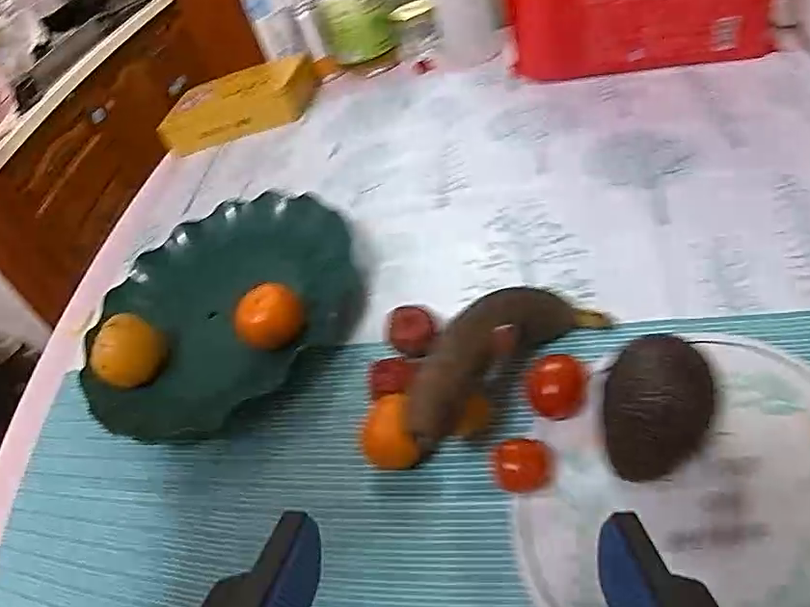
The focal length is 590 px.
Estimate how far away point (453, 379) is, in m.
0.271
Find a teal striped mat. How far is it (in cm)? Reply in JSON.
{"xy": [408, 590], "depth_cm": 27.6}
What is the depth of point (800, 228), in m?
0.359
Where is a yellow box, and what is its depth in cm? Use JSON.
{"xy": [239, 101], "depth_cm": 58.4}
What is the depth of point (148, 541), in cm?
32.1
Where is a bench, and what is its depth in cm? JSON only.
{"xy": [649, 169], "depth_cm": 42.6}
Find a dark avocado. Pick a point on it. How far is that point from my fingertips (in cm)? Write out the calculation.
Where the fingertips would meet: pixel (464, 532), depth ~ 12.9 cm
Dark avocado: pixel (654, 409), depth ~ 25.6 cm
Ahead = object depth - fingertip depth = 25.6 - 12.9 = 12.7 cm
Right of the fingertips ~ 8.7 cm
Down from the fingertips ~ -1.9 cm
Straight-line distance = sqrt(ahead**2 + right**2 + down**2) = sqrt(12.7**2 + 8.7**2 + (-1.9)**2) = 15.5 cm
